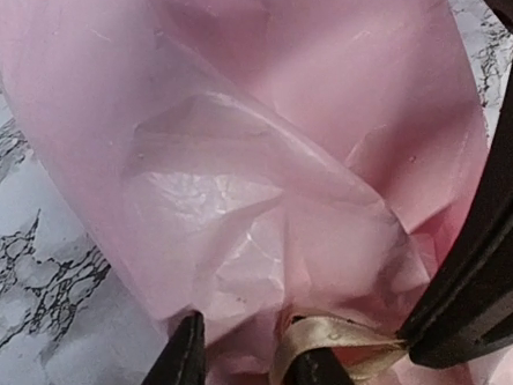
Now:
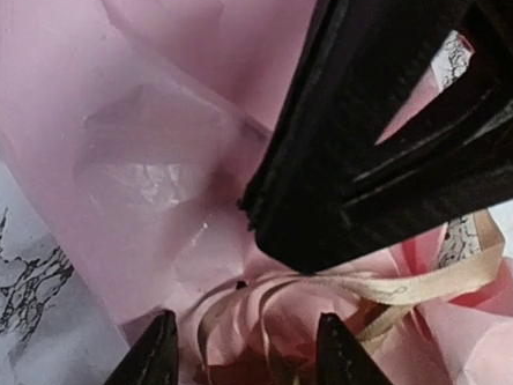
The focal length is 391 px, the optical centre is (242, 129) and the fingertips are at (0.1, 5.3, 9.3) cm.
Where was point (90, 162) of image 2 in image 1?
[137, 170]
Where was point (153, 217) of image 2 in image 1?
[198, 227]
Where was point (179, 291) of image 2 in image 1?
[220, 300]
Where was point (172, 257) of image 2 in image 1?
[215, 266]
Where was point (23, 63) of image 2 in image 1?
[69, 66]
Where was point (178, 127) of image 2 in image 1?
[227, 143]
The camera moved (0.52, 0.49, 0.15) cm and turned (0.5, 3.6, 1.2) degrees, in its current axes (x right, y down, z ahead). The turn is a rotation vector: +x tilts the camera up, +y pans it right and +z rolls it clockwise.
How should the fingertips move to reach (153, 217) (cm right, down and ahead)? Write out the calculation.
Match in image 1: (198, 227)
Lens distortion: too large to triangulate
Estimated depth ≈ 9.1 cm
Right of the camera = (x − centre x) × depth / focal length = (153 − 242) × 9.1 / 391 = -2.1 cm
Down from the camera = (y − centre y) × depth / focal length = (217 − 129) × 9.1 / 391 = 2.0 cm
From the fingertips = (right, down, depth) − fingertips = (-2.1, 2.0, 9.1) − (0.1, 5.3, 9.3) = (-2.2, -3.3, -0.2) cm
Between the fingers? no
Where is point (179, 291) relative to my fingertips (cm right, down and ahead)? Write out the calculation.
Match in image 1: (220, 300)
Lens distortion: too large to triangulate
Estimated depth ≈ 9.2 cm
Right of the camera ≈ -1.6 cm
Down from the camera ≈ 4.1 cm
From the fingertips = (right, down, depth) − fingertips = (-1.6, 4.1, 9.2) − (0.1, 5.3, 9.3) = (-1.7, -1.2, -0.1) cm
Between the fingers? maybe
